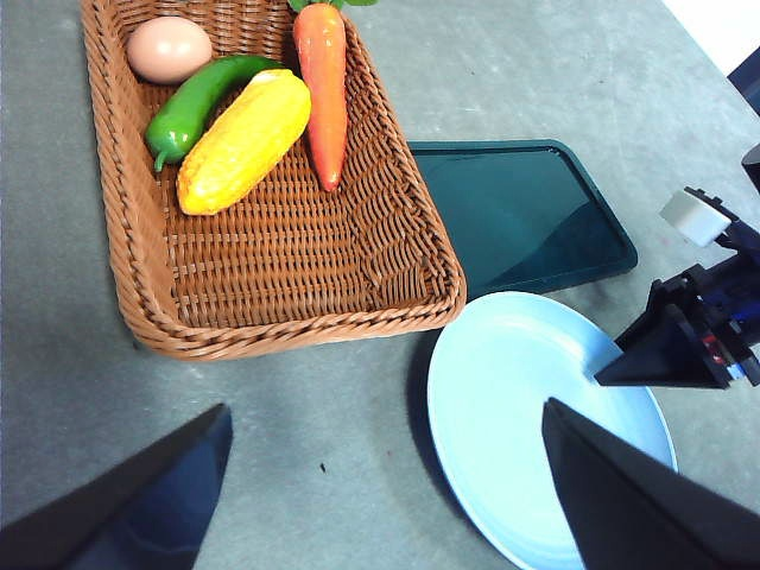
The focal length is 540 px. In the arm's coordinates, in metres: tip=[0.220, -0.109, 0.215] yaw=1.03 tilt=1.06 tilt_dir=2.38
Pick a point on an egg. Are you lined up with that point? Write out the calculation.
Egg: at (170, 49)
Going straight down, the gripper lands: below the picture
Gap right in the picture ≈ -0.112 m
Gap up in the picture ≈ 0.308 m
Picture right, in the arm's axes = (cos(yaw), sin(yaw)) = (cos(1.03), sin(1.03)) = (0.515, 0.857)
Picture up, in the arm's axes = (-sin(yaw), cos(yaw)) = (-0.857, 0.515)
Move = gap right · picture right + gap up · picture up = -0.112 · (0.515, 0.857) + 0.308 · (-0.857, 0.515) = (-0.322, 0.063) m
New position = tip + move = (0.220, -0.109) + (-0.322, 0.063) = (-0.102, -0.046) m
Length of the move = √((-0.322)² + 0.063²) = 0.328 m
Lined up (within 0.02 m)? 0.328 ≥ 0.02, so no
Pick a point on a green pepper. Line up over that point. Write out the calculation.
Green pepper: at (196, 106)
Going straight down, the gripper lands: below the picture
Gap right in the picture ≈ -0.085 m
Gap up in the picture ≈ 0.268 m
Picture right, in the arm's axes = (cos(yaw), sin(yaw)) = (cos(1.03), sin(1.03)) = (0.515, 0.857)
Picture up, in the arm's axes = (-sin(yaw), cos(yaw)) = (-0.857, 0.515)
Move = gap right · picture right + gap up · picture up = -0.085 · (0.515, 0.857) + 0.268 · (-0.857, 0.515) = (-0.273, 0.065) m
New position = tip + move = (0.220, -0.109) + (-0.273, 0.065) = (-0.053, -0.044) m
Length of the move = √((-0.273)² + 0.065²) = 0.281 m
Lined up before the move (within 0.02 m)? 0.281 ≥ 0.02, so no
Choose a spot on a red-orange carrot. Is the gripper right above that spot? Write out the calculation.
Red-orange carrot: at (323, 89)
Going straight down, the gripper lands: below the picture
Gap right in the picture ≈ -0.005 m
Gap up in the picture ≈ 0.313 m
Picture right, in the arm's axes = (cos(yaw), sin(yaw)) = (cos(1.03), sin(1.03)) = (0.515, 0.857)
Picture up, in the arm's axes = (-sin(yaw), cos(yaw)) = (-0.857, 0.515)
Move = gap right · picture right + gap up · picture up = -0.005 · (0.515, 0.857) + 0.313 · (-0.857, 0.515) = (-0.271, 0.157) m
New position = tip + move = (0.220, -0.109) + (-0.271, 0.157) = (-0.051, 0.048) m
Length of the move = √((-0.271)² + 0.157²) = 0.313 m
Lined up (within 0.02 m)? 0.313 ≥ 0.02, so no
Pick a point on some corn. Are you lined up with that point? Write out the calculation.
Corn: at (244, 141)
Going straight down, the gripper lands: below the picture
Gap right in the picture ≈ -0.050 m
Gap up in the picture ≈ 0.233 m
Picture right, in the arm's axes = (cos(yaw), sin(yaw)) = (cos(1.03), sin(1.03)) = (0.515, 0.857)
Picture up, in the arm's axes = (-sin(yaw), cos(yaw)) = (-0.857, 0.515)
Move = gap right · picture right + gap up · picture up = -0.050 · (0.515, 0.857) + 0.233 · (-0.857, 0.515) = (-0.225, 0.077) m
New position = tip + move = (0.220, -0.109) + (-0.225, 0.077) = (-0.005, -0.032) m
Length of the move = √((-0.225)² + 0.077²) = 0.238 m
Lined up (within 0.02 m)? 0.238 ≥ 0.02, so no
